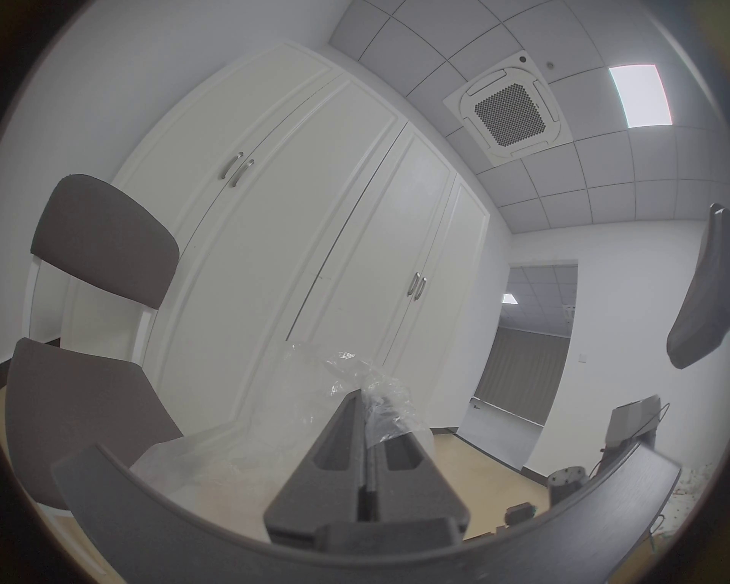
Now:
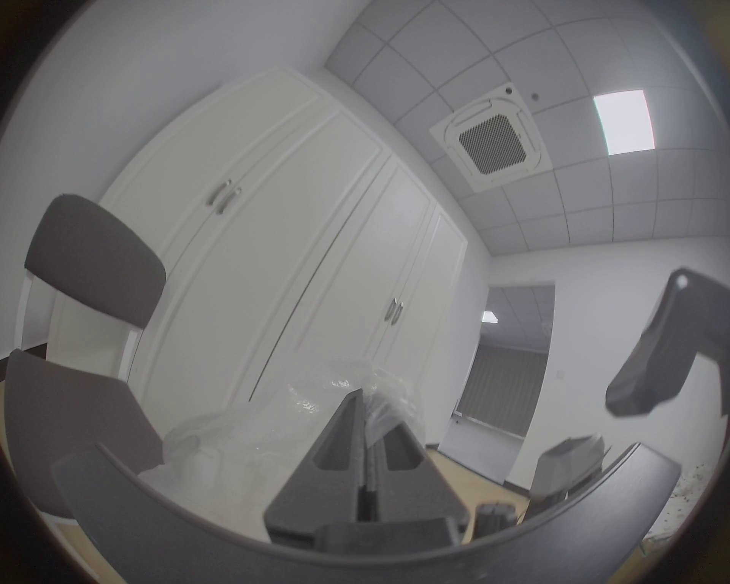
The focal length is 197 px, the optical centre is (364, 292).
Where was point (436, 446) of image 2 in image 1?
[455, 430]
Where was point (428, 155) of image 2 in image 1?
[443, 129]
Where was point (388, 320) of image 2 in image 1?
[411, 295]
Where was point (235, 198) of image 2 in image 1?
[247, 170]
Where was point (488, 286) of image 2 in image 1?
[509, 265]
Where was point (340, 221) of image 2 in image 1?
[357, 191]
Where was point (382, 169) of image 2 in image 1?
[398, 138]
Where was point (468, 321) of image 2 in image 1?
[489, 301]
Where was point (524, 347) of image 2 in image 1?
[544, 330]
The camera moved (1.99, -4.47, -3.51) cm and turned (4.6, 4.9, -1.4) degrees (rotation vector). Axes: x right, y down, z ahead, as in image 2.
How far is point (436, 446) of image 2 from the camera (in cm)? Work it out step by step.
In image 1: (455, 430)
Lens distortion: too large to triangulate
Depth ≈ 196.9 cm
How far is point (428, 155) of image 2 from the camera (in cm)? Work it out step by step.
In image 1: (443, 129)
Lens distortion: too large to triangulate
Depth ≈ 186.3 cm
